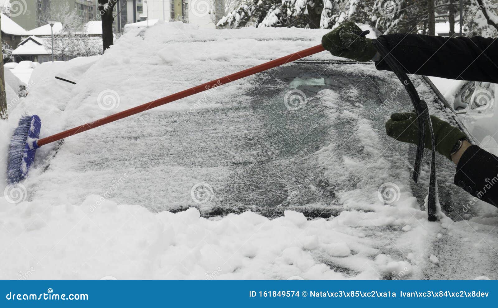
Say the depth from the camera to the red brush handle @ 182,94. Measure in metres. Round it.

1.94 metres, roughly.

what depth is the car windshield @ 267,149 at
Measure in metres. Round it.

It's roughly 1.79 metres from the lens.

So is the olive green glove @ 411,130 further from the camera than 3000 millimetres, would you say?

no

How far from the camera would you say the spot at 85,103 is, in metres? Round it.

About 2.04 metres.

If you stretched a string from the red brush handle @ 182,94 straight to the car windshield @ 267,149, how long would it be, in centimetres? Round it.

~35 centimetres

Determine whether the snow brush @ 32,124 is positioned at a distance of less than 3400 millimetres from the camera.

yes

